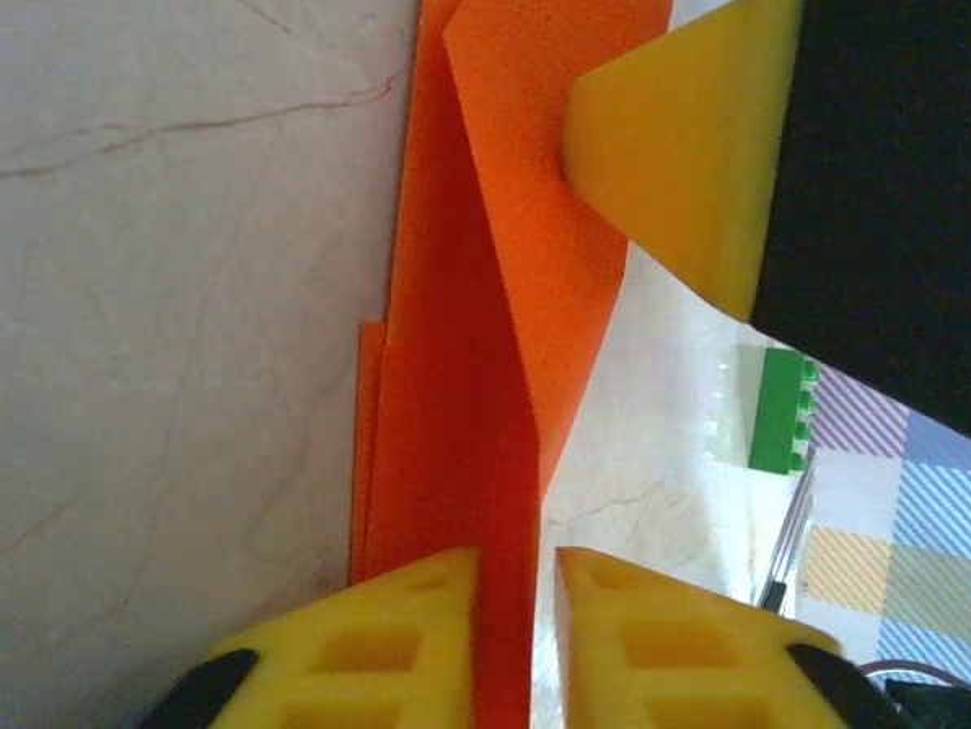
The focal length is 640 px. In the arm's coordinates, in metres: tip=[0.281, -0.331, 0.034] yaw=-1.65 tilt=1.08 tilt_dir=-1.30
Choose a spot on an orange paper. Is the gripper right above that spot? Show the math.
Orange paper: pixel (509, 271)
Going straight down, the gripper lands at: (517, 582)
Error right in the image ≈ 0.019 m
Error up in the image ≈ 0.045 m
Image right, in the arm's axes = (cos(yaw), sin(yaw)) = (cos(-1.65), sin(-1.65)) = (-0.079, -0.997)
Image up, in the arm's axes = (-sin(yaw), cos(yaw)) = (0.997, -0.079)
Move = error right × image right + error up × image up = 0.019 × (-0.079, -0.997) + 0.045 × (0.997, -0.079) = (0.043, -0.022) m
New position = tip + move = (0.281, -0.331) + (0.043, -0.022) = (0.324, -0.353) m
Length of the move = √(0.043² + (-0.022)²) = 0.048 m
Lined up (within 0.02 m)? 0.048 ≥ 0.02, so no
